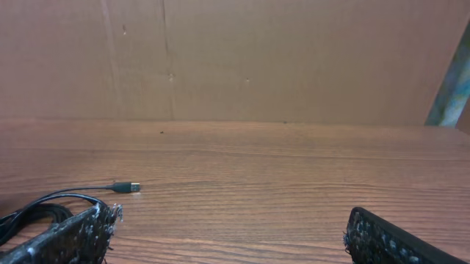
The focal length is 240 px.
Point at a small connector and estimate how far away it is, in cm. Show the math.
Pixel: (121, 187)
Endpoints: (109, 187), (139, 187)
Apparent size = 139 - 109 = 30 px
Real size ≈ 5.1 cm
Distance = focal length × real size / apparent size = 240 × 5.1 / 30 = 40.8 cm
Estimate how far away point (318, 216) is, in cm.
33.6
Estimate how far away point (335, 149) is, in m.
0.507
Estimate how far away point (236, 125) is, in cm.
61.5
